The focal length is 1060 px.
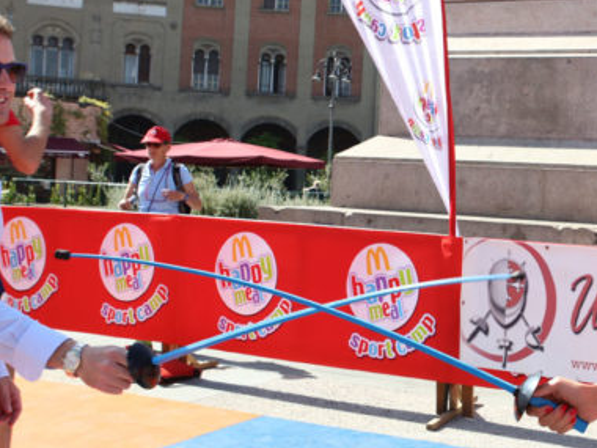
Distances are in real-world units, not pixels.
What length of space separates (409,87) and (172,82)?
1881 inches

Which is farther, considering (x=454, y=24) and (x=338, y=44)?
(x=338, y=44)

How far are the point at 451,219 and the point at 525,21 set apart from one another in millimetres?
4063

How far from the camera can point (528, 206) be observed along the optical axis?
31.4 feet

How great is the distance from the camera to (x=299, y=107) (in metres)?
54.2

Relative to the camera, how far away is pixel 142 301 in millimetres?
9136

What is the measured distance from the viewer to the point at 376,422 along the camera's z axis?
7.51 meters

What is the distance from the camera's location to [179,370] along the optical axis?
884cm

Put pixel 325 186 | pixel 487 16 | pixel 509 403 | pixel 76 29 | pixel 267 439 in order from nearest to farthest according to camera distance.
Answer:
pixel 267 439
pixel 509 403
pixel 487 16
pixel 325 186
pixel 76 29

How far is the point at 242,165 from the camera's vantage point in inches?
1281

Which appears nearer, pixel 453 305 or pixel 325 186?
pixel 453 305

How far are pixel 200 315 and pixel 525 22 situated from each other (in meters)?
4.44

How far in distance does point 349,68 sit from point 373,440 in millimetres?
46225

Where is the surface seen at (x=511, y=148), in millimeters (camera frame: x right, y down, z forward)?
(2028, -722, 9965)

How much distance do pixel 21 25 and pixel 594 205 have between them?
47.0 m

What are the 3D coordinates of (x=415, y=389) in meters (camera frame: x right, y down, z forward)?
(0.97, 1.37, 8.74)

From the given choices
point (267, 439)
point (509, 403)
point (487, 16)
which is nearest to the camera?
point (267, 439)

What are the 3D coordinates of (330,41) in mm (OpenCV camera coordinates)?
(1652, -9208, 53770)

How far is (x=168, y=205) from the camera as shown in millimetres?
9736

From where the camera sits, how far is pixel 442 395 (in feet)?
24.9

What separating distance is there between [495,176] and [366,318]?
102 inches

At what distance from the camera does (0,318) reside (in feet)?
9.05
